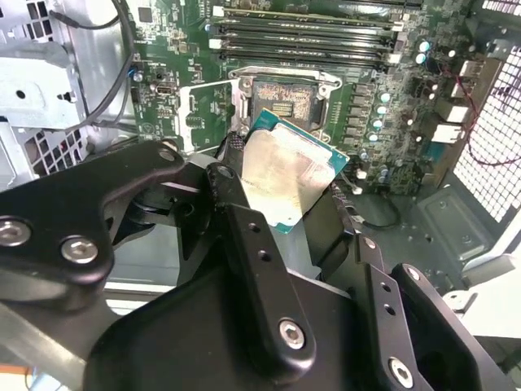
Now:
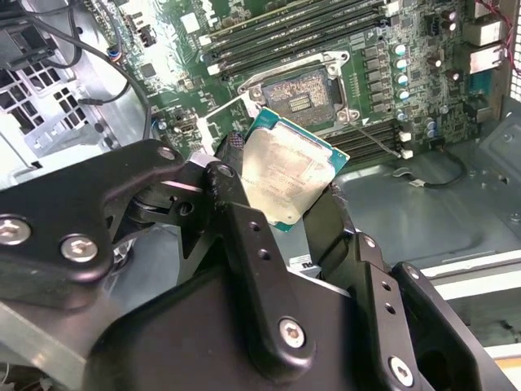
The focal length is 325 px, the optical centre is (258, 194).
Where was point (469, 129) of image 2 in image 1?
[411, 186]
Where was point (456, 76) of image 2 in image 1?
[418, 139]
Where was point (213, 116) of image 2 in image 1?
[195, 90]
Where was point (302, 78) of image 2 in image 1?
[293, 87]
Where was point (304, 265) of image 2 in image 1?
hidden
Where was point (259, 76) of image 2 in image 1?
[254, 69]
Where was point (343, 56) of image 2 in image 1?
[336, 83]
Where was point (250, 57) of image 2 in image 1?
[253, 47]
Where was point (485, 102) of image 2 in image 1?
[431, 168]
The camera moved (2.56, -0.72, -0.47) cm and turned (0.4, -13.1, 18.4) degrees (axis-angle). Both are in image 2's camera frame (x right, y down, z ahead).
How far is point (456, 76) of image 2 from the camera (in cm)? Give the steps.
Same point in image 1: (418, 139)
Lens distortion: small
Corrected for the turn = (418, 139) rotated by (-0.4, 13.1, -18.4) degrees = (491, 66)
Shift in x = 491 - 456 = 35 px
Pixels from centre = 491 - 258 = 233 px
Depth = (focal length * move right - pixels from centre * move ahead) / shift = (325 * 2.56 - 233 * (-0.47)) / 35 = (832 - (-109.51)) / 35 = 941.51 / 35 = 26.9 cm
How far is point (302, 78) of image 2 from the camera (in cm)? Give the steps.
Same point in image 1: (293, 87)
Lens distortion: small
Corrected for the turn = (293, 87) rotated by (-0.4, 13.1, -18.4) degrees = (332, 67)
Shift in x = 332 - 302 = 30 px
Pixels from centre = 332 - 258 = 74 px
Depth = (focal length * move right - pixels from centre * move ahead) / shift = (325 * 2.56 - 74 * (-0.47)) / 30 = (832 - (-34.78)) / 30 = 866.78 / 30 = 28.9 cm
